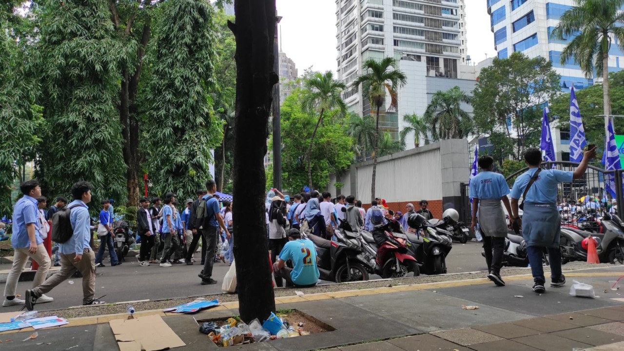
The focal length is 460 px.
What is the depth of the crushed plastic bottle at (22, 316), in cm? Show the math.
Endpoints: (10, 320), (38, 312)
Real size ~ 34.8 cm
Apparent size = sqrt((38 - 10)**2 + (320 - 312)**2) = 29 px
Depth = focal length * real size / apparent size = 460 * 34.8 / 29 = 552.0 cm
